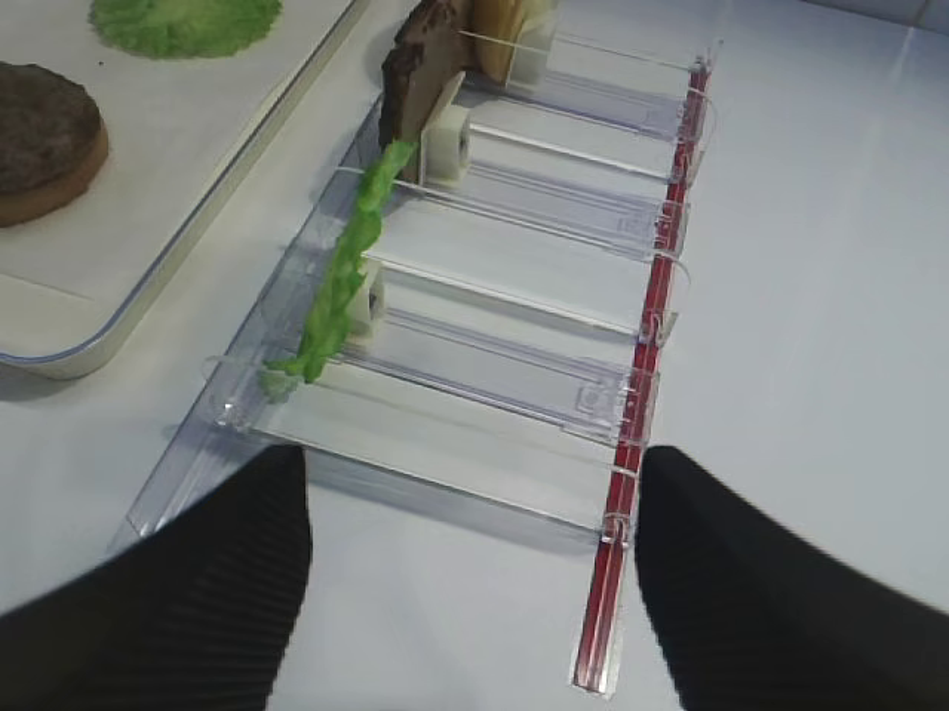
Operator question: is the red strip on the right of the gripper? Return a boolean.
=> true
How far ahead along the tool axis is the red strip from the TCP?
=> 0.095 metres
What vertical correction in the tool frame aligns the tool tip with the red strip?
=> 0.142 metres down
